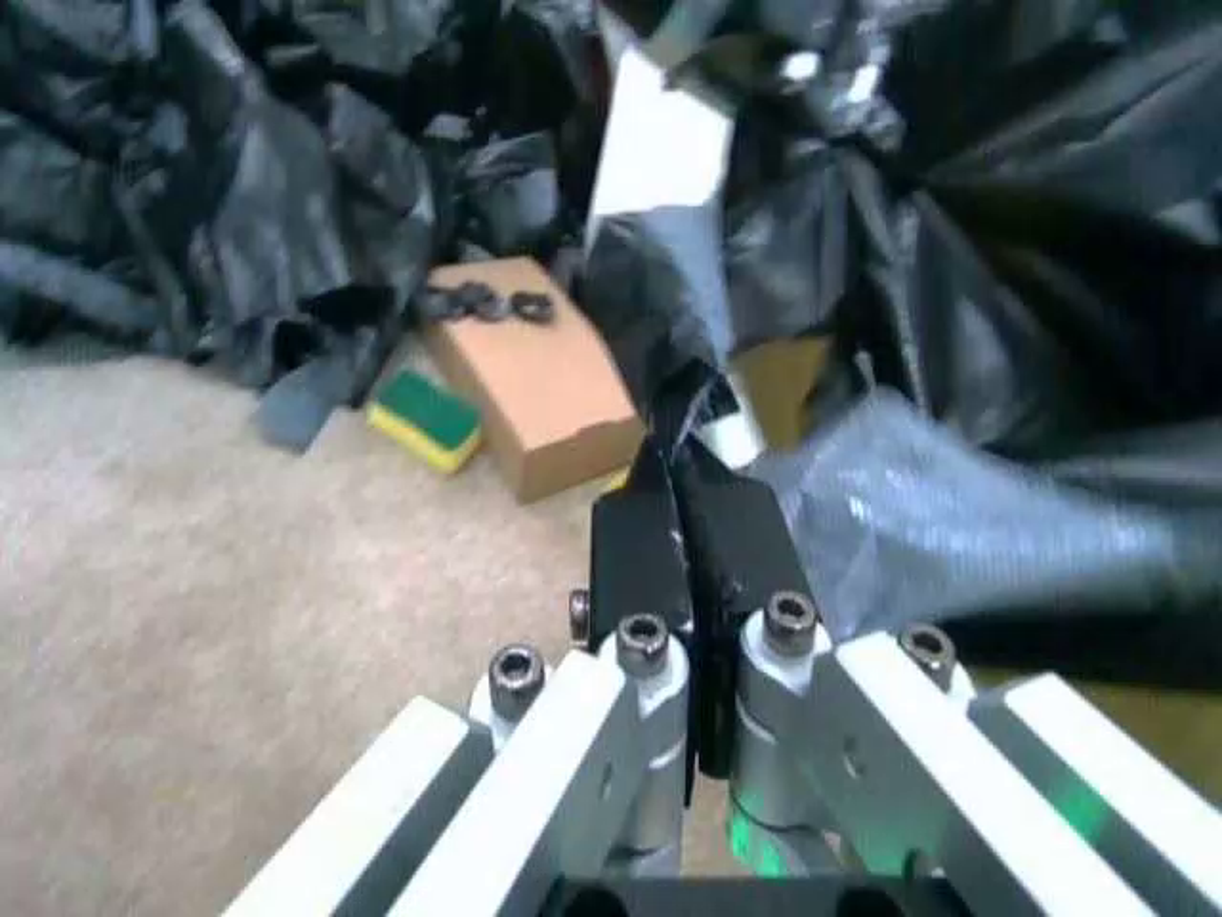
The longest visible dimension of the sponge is 11.3 cm.
